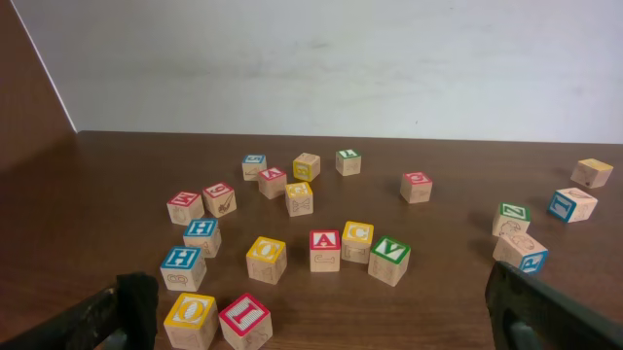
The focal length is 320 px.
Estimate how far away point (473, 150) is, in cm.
56.7
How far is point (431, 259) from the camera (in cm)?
33.9
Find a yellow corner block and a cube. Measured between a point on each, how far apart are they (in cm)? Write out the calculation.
Yellow corner block: pixel (189, 311), depth ≈ 25.0 cm
Cube: pixel (182, 267), depth ≈ 28.7 cm
Difference across the image ≈ 3.2 cm
Depth difference = 28.7 - 25.0 = 3.7 cm
Straight-line distance = sqrt(difference across the image^2 + depth difference^2) = sqrt(3.2^2 + 3.7^2) = 4.9 cm
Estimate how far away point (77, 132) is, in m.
0.66
